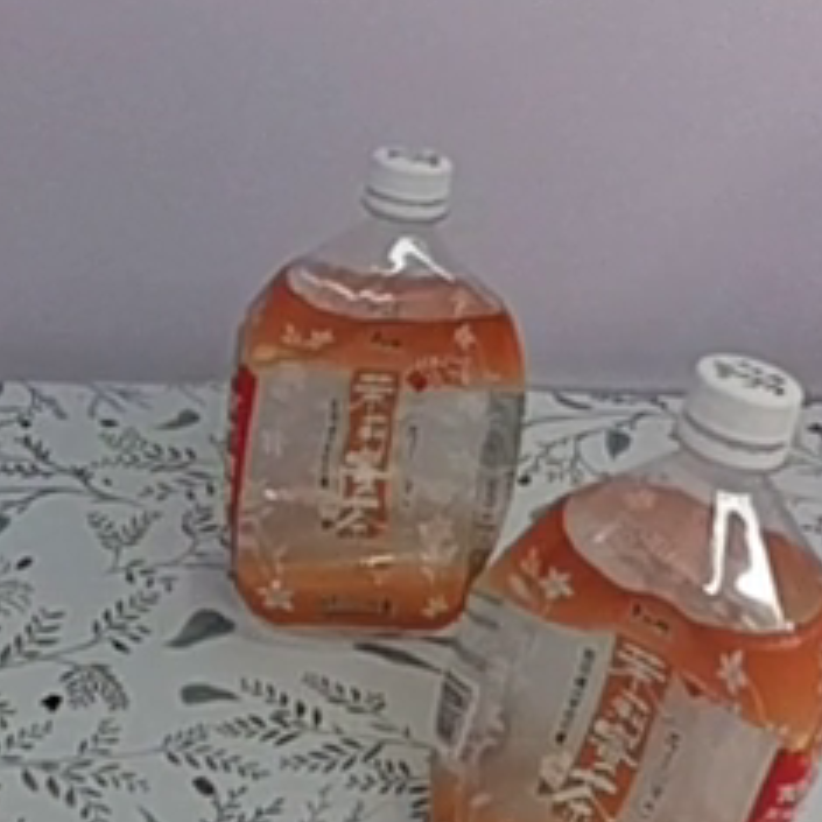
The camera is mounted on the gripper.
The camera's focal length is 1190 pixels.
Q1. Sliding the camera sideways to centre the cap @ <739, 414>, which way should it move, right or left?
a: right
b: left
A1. a: right

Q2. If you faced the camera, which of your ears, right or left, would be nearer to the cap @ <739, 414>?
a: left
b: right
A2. a: left

